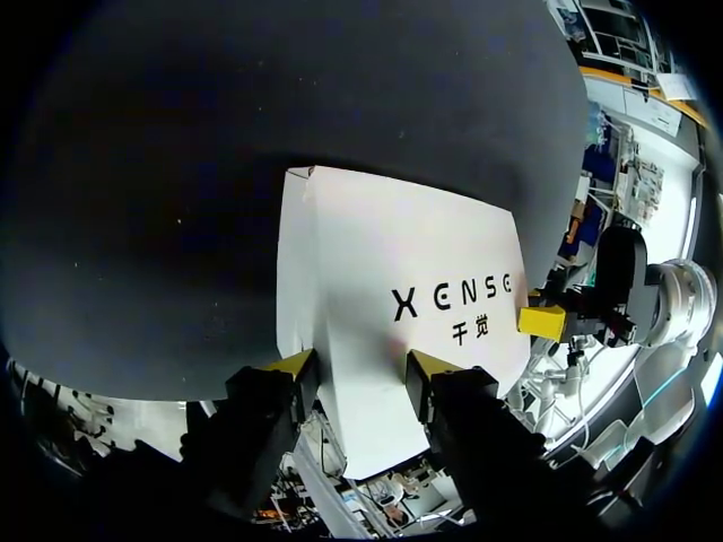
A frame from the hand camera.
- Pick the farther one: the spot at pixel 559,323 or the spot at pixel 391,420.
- That would be the spot at pixel 559,323.
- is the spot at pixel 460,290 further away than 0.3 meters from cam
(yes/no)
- No
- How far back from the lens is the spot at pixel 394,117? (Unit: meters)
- Roughly 0.143 meters from the viewpoint.
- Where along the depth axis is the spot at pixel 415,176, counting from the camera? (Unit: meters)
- About 0.174 meters.
